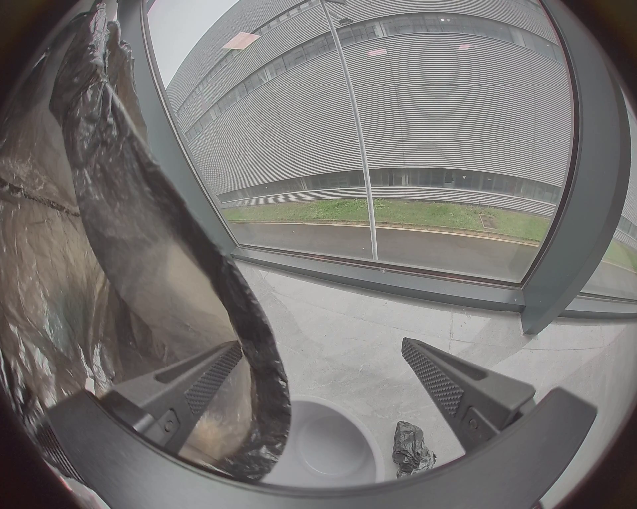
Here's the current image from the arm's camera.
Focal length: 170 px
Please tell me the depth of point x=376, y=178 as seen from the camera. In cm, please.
Depth: 43.4 centimetres.

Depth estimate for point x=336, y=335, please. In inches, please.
Roughly 20.4 inches from the viewpoint.

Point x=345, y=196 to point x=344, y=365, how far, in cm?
Somewhere around 50.1 centimetres.

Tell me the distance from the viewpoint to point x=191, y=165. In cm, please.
71.5 centimetres from the camera.

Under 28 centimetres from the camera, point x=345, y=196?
no

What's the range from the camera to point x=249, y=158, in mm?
That's 570 millimetres.

